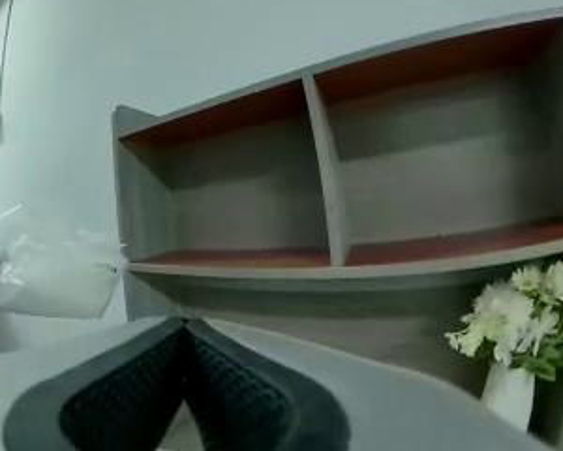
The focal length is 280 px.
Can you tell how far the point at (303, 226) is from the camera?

443 millimeters

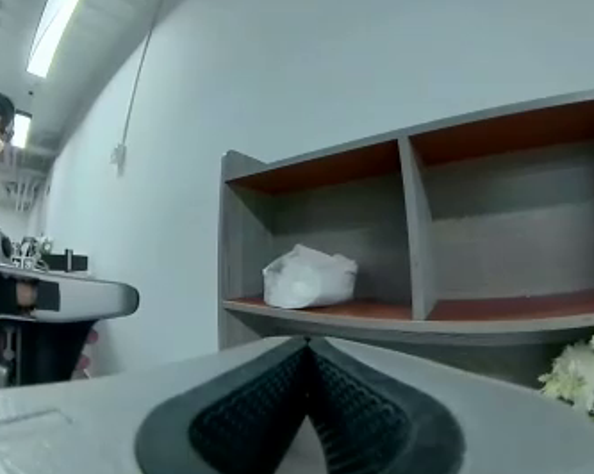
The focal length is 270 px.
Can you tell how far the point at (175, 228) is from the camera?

784 millimeters

